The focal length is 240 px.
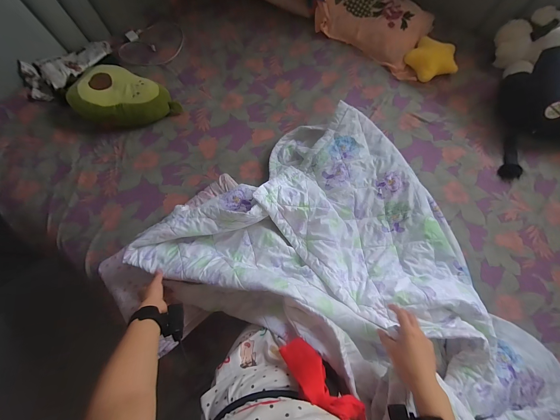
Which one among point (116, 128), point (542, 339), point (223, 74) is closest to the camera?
point (542, 339)

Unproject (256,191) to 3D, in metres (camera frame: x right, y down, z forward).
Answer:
(-0.064, -0.049, 0.651)

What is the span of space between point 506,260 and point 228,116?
110.0 cm

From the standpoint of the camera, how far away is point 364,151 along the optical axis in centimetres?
82.1

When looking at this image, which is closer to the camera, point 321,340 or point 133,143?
point 321,340

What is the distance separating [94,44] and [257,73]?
0.691 m

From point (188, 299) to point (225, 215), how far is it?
0.769 ft

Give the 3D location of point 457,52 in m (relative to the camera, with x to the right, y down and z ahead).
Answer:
(0.784, -0.695, 1.049)

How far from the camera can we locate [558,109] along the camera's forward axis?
2.684 ft

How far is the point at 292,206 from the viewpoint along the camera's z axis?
69.2cm

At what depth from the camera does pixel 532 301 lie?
732 millimetres

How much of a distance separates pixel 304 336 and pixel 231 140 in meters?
0.726

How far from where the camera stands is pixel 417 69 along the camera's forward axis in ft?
3.244

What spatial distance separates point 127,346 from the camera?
0.384 m

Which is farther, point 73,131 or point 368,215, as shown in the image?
point 73,131

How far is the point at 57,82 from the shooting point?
0.914m

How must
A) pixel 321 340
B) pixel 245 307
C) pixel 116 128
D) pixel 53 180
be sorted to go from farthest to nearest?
pixel 116 128, pixel 53 180, pixel 245 307, pixel 321 340

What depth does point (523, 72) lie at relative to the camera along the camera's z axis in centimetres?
92.3

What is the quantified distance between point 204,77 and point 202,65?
68 mm

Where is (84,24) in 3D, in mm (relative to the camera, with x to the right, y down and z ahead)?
(-804, -764, 981)

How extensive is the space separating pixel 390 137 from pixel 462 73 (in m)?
0.490

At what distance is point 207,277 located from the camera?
0.565 metres
